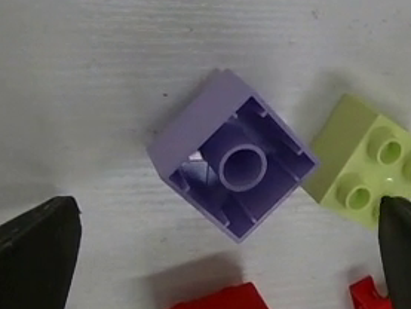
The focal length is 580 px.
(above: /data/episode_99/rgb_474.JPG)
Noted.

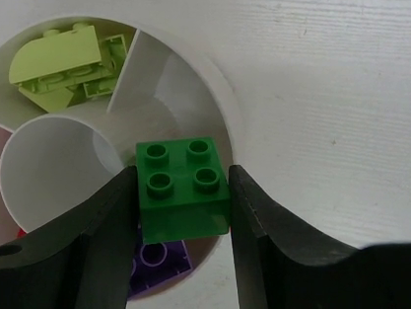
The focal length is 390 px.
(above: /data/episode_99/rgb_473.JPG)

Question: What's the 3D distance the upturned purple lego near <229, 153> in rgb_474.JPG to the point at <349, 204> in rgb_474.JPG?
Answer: Looks like 0.042m.

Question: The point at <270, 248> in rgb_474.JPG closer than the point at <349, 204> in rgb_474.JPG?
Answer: no

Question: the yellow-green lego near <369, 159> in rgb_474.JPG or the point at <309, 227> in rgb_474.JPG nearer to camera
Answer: The yellow-green lego near <369, 159> in rgb_474.JPG is nearer.

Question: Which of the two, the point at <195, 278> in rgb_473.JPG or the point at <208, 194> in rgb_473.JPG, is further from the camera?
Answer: The point at <195, 278> in rgb_473.JPG is the more distant one.

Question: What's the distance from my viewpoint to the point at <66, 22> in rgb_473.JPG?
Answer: About 0.184m.

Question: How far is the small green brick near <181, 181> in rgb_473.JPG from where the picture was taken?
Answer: Depth: 0.140m.

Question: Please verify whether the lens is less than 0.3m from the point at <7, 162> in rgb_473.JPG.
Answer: yes

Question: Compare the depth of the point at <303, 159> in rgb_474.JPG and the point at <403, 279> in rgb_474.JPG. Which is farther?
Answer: That would be the point at <303, 159> in rgb_474.JPG.

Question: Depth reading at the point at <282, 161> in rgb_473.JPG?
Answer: Looks like 0.272m.

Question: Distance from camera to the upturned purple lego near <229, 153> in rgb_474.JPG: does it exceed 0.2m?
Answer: no

